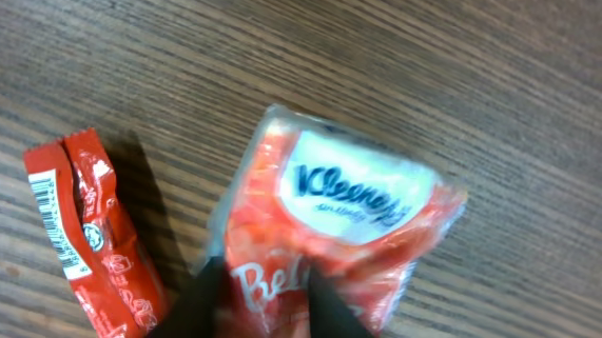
The distance separating the packet @ (111, 273) from the fingertips is 44 mm.
